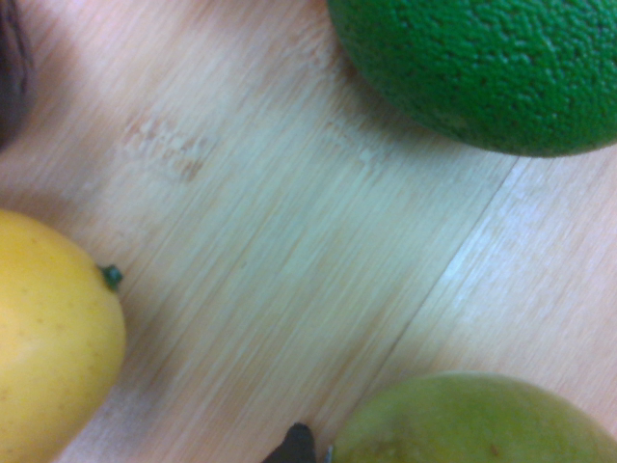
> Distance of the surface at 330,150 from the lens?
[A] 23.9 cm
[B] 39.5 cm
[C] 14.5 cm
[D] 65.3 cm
[C] 14.5 cm
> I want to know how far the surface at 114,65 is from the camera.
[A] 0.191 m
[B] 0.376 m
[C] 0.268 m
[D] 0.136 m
[D] 0.136 m
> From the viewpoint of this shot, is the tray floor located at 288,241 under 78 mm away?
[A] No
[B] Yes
[A] No
